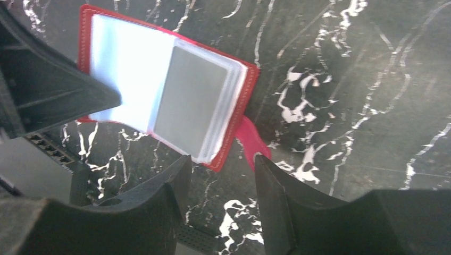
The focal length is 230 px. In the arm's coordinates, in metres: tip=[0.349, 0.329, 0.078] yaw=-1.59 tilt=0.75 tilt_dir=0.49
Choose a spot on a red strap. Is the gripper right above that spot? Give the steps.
Red strap: at (251, 142)
Going straight down, the gripper lands at: (248, 139)
Error right in the image ≈ 0.002 m
Error up in the image ≈ -0.003 m
Image right, in the arm's axes = (cos(yaw), sin(yaw)) = (cos(-1.59), sin(-1.59)) = (-0.019, -1.000)
Image up, in the arm's axes = (-sin(yaw), cos(yaw)) = (1.000, -0.019)
Move = error right × image right + error up × image up = 0.002 × (-0.019, -1.000) + (-0.003) × (1.000, -0.019) = (-0.003, -0.002) m
Target = tip + move = (0.349, 0.329) + (-0.003, -0.002) = (0.346, 0.327) m
Length of the move = √((-0.003)² + (-0.002)²) = 0.004 m
Lined up (within 0.02 m)? 0.004 < 0.02, so yes
